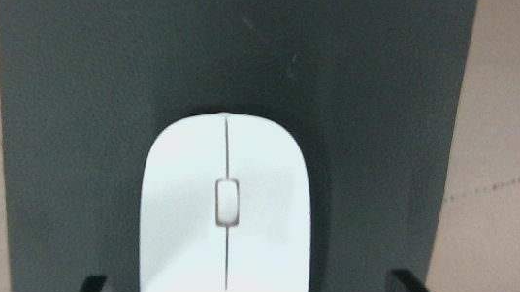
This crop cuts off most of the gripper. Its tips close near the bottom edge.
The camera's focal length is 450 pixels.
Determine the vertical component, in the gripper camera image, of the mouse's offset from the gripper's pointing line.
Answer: 3.2 centimetres up
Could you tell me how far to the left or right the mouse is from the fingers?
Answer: 0.8 centimetres to the left
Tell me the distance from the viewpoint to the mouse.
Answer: about 14.6 centimetres
